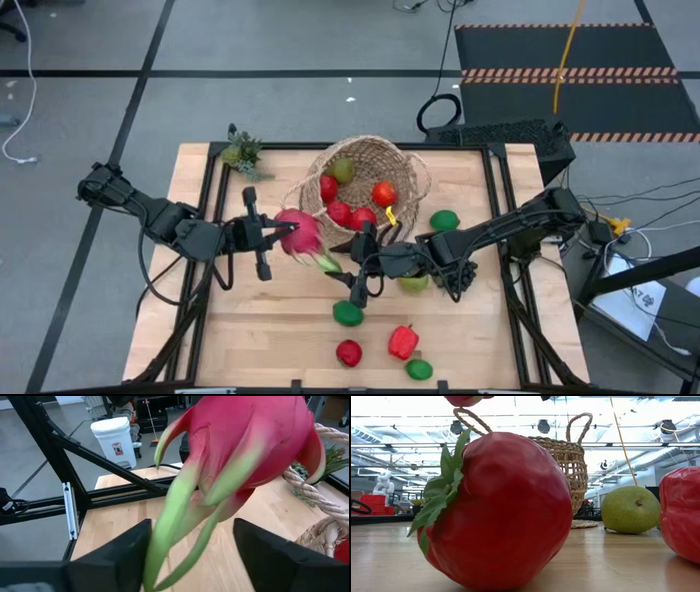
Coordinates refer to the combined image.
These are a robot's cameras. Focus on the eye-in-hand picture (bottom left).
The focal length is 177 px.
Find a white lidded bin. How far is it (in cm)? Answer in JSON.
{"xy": [113, 440], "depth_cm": 200.8}
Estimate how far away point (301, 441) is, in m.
0.104
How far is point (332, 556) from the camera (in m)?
0.151
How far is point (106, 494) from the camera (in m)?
0.557
